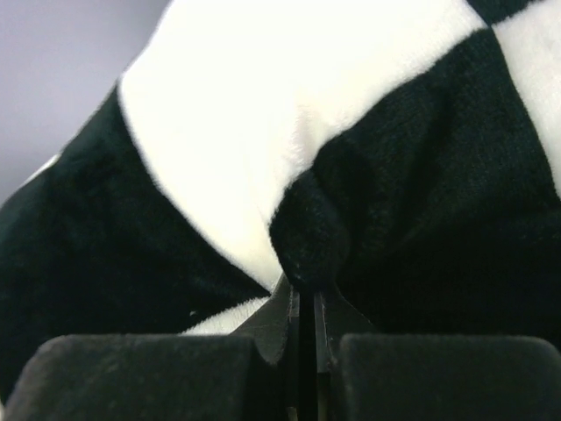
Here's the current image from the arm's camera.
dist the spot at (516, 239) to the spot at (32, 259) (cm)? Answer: Around 24.5 centimeters.
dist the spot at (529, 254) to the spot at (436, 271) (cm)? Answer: Around 3.4 centimeters.
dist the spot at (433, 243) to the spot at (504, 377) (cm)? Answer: Around 12.0 centimeters.
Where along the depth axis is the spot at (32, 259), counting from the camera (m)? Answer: Approximately 0.224 meters.
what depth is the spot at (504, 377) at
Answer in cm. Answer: It's roughly 3.1 centimeters from the lens.
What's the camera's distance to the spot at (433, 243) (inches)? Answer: Looks like 5.6 inches.
